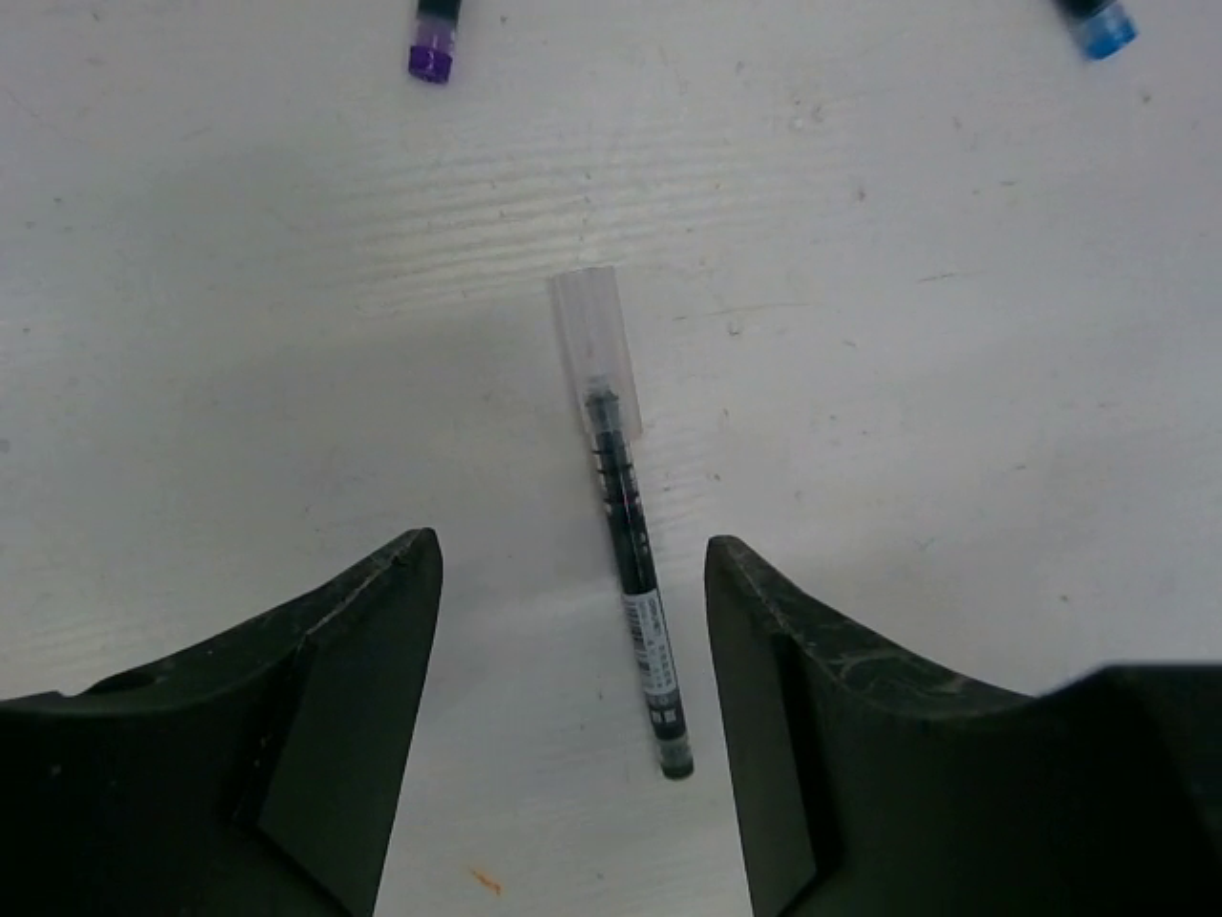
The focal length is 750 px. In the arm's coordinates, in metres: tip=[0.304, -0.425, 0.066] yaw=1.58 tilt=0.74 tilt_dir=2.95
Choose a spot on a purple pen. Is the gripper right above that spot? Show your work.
Purple pen: pixel (430, 56)
Where the gripper would land: (544, 500)
Gap right in the picture ≈ -0.026 m
Gap up in the picture ≈ 0.104 m
Picture right, in the arm's axes = (cos(yaw), sin(yaw)) = (cos(1.58), sin(1.58)) = (-0.009, 1.000)
Picture up, in the arm's axes = (-sin(yaw), cos(yaw)) = (-1.000, -0.009)
Move = gap right · picture right + gap up · picture up = -0.026 · (-0.009, 1.000) + 0.104 · (-1.000, -0.009) = (-0.104, -0.027) m
Goal = tip + move = (0.304, -0.425) + (-0.104, -0.027) = (0.200, -0.452) m
Length of the move = √((-0.104)² + (-0.027)²) = 0.107 m
Lined up (within 0.02 m)? 0.107 ≥ 0.02, so no
